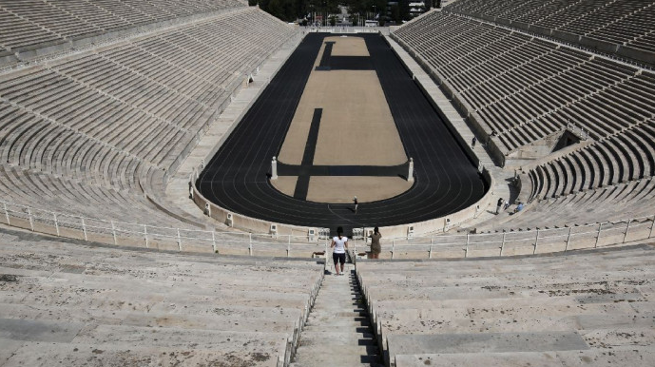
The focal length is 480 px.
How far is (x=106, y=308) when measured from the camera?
675 centimetres

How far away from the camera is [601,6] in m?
41.5

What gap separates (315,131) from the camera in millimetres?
30360

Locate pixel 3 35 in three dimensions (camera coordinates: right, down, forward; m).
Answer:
(-18.19, -8.30, 27.57)

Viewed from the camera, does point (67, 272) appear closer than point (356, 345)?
No

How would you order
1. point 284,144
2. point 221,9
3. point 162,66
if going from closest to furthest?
point 284,144, point 162,66, point 221,9

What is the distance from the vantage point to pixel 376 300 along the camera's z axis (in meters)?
7.68

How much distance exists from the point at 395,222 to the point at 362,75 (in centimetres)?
3208

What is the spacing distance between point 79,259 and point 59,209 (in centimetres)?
577

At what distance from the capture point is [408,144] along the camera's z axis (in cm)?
2804

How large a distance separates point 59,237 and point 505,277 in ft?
32.9

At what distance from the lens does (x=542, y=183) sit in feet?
68.9

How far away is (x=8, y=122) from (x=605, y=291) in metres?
21.7

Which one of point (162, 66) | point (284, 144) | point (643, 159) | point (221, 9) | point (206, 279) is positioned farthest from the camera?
point (221, 9)

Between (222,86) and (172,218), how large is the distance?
74.6ft

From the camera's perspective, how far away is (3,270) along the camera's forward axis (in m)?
7.87

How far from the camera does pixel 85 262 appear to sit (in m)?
9.05

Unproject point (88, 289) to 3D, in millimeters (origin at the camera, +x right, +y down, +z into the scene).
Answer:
(-3576, 1590, 7348)

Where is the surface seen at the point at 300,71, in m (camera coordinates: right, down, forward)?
(-2.72, -11.48, 49.69)

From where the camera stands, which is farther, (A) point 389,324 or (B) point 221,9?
(B) point 221,9

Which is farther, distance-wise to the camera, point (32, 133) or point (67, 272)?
point (32, 133)

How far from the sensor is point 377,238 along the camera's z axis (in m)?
12.5

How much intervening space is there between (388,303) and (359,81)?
40.0 metres
